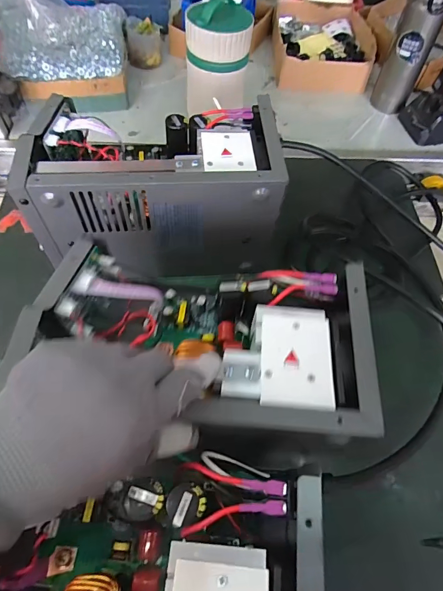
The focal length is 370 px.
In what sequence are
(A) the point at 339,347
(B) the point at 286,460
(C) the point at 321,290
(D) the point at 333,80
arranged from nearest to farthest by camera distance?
(A) the point at 339,347 → (C) the point at 321,290 → (B) the point at 286,460 → (D) the point at 333,80

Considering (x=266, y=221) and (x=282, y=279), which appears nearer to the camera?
(x=282, y=279)

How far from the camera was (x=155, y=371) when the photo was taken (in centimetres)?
21.3

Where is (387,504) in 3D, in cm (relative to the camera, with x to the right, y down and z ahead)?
(16.1, 20.4, 36.1)

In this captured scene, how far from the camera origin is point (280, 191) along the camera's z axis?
361 millimetres

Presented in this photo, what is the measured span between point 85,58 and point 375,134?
0.528m

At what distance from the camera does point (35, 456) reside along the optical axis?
175mm

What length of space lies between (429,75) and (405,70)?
0.141m

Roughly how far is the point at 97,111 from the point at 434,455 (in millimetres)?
680

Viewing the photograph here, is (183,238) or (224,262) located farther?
(224,262)

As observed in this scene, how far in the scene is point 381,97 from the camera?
68.5 cm

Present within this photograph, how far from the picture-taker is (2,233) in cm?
49.8

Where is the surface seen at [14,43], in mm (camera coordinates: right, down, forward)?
(-335, -408, 610)

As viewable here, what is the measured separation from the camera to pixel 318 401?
25.5 centimetres

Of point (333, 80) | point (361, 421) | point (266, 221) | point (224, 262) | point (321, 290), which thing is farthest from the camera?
point (333, 80)

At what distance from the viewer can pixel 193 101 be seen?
0.598m

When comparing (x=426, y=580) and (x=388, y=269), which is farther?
(x=388, y=269)

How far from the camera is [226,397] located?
25.4 cm

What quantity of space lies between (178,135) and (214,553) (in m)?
0.396

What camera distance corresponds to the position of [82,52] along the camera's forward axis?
0.600 metres

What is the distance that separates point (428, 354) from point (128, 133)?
546 mm

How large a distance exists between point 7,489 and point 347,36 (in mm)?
946

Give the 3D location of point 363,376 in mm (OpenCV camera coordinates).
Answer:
(98, 56, 256)
